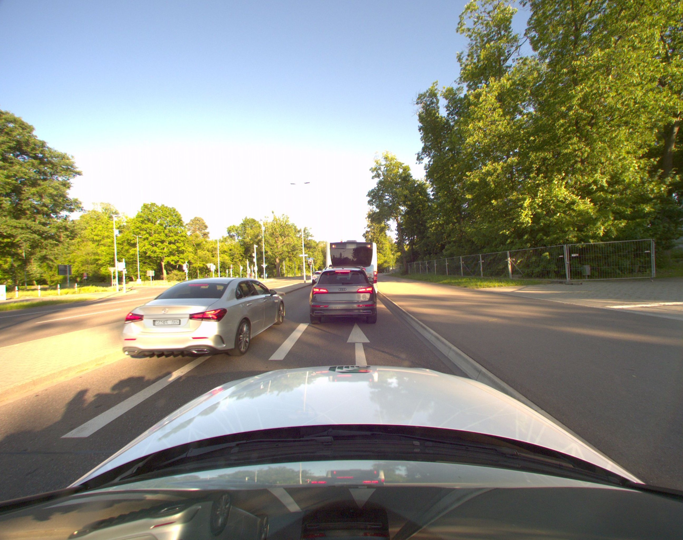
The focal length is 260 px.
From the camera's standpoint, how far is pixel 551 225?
53.1 ft

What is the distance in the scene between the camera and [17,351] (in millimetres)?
4694

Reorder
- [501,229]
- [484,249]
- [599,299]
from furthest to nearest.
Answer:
[484,249], [501,229], [599,299]

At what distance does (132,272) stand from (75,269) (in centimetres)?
1336

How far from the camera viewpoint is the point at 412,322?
6.96 meters

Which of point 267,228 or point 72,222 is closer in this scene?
point 72,222

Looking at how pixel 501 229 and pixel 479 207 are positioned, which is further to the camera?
pixel 479 207

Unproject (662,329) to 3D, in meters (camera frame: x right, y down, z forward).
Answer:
(5.65, 1.08, 4.56)

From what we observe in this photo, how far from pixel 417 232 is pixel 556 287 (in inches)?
1127

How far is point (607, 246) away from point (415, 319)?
1337 cm

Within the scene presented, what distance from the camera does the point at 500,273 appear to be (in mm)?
20406

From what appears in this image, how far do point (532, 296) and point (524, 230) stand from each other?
30.1 feet

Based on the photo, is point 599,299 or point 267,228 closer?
point 599,299

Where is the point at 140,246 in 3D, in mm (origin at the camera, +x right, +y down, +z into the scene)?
(-51873, -5402, 64260)

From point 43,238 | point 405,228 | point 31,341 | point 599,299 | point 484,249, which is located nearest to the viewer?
point 31,341

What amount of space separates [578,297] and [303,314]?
9556 millimetres

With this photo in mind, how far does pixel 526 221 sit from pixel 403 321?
545 inches

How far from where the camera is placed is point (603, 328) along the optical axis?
16.0 ft

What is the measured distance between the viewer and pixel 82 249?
63877 millimetres

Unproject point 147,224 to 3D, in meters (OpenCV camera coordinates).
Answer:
(-50.60, -11.14, 65.19)

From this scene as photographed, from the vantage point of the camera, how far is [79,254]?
70.2m

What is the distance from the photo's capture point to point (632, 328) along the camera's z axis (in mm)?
4708

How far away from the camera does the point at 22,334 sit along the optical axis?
22.3 feet
